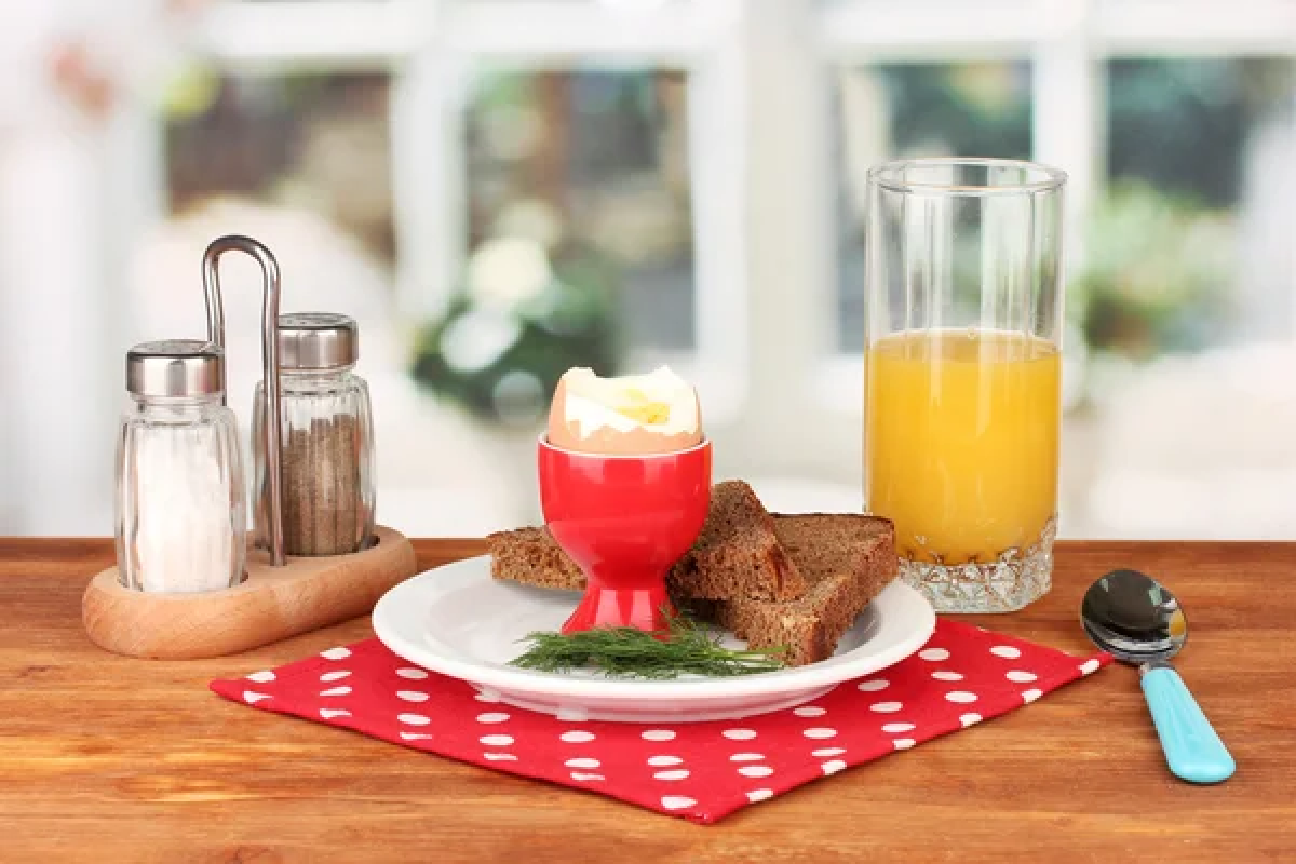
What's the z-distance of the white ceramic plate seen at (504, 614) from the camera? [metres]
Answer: Depth: 1.030m.
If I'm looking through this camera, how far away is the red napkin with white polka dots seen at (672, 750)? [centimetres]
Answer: That's 90.7cm.
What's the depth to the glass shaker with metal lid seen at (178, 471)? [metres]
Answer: The depth is 1.013m.
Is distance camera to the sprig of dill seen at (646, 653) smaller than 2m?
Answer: yep
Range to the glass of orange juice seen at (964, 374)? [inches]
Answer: That's 41.5in.
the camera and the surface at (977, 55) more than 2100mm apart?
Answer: nope
